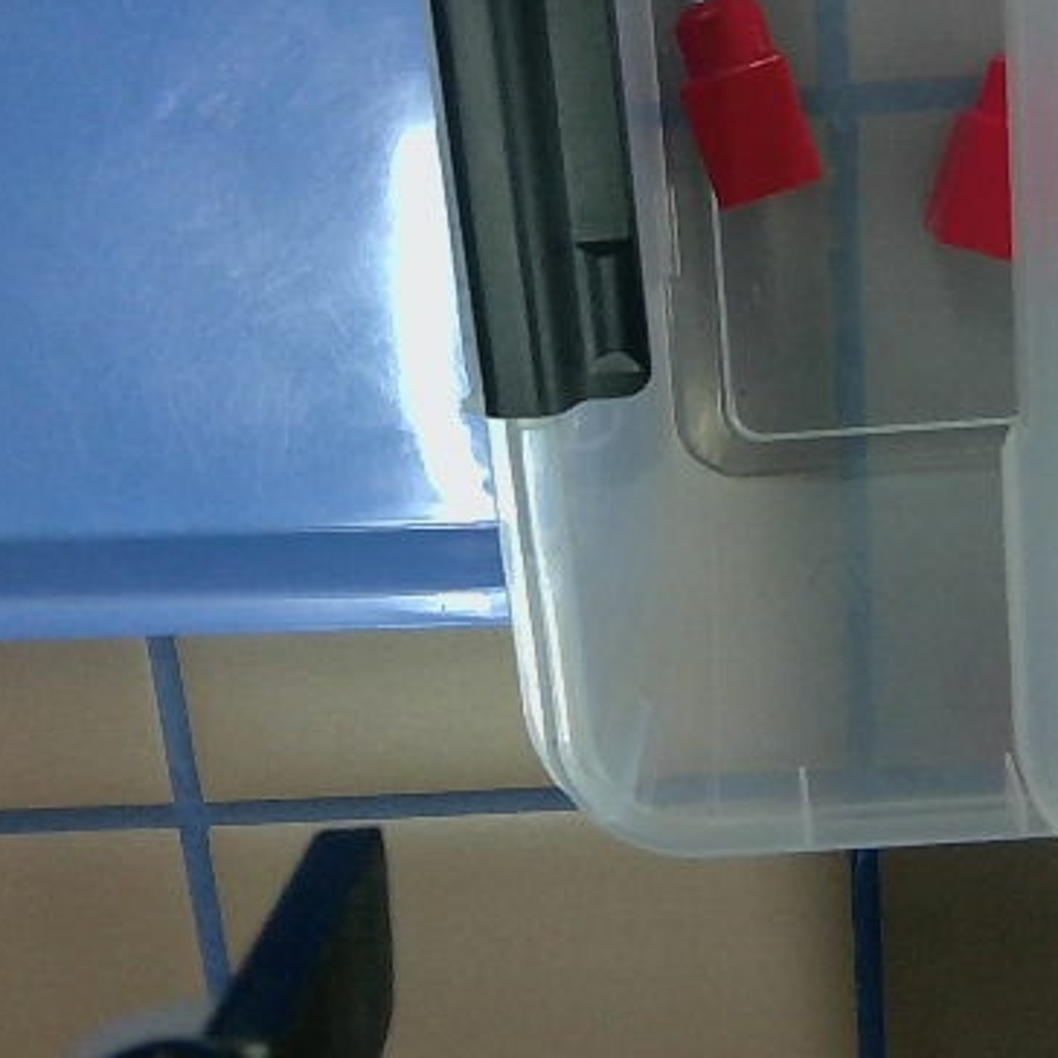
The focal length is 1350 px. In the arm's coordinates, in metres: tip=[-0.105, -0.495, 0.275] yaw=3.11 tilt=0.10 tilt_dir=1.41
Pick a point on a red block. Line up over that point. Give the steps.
Red block: at (742, 100)
Spot straight below the gripper: (742, 362)
Error right in the image ≈ 0.000 m
Error up in the image ≈ 0.083 m
Image right, in the arm's axes = (cos(yaw), sin(yaw)) = (cos(3.11), sin(3.11)) = (-1.000, 0.032)
Image up, in the arm's axes = (-sin(yaw), cos(yaw)) = (-0.032, -1.000)
Move = error right · image right + error up · image up = 0.000 · (-1.000, 0.032) + 0.083 · (-0.032, -1.000) = (-0.003, -0.083) m
Goal = tip + move = (-0.105, -0.495) + (-0.003, -0.083) = (-0.108, -0.578) m
Distance to move = √((-0.003)² + (-0.083)²) = 0.083 m
Lined up before moving (within 0.02 m)? 0.083 ≥ 0.02, so no
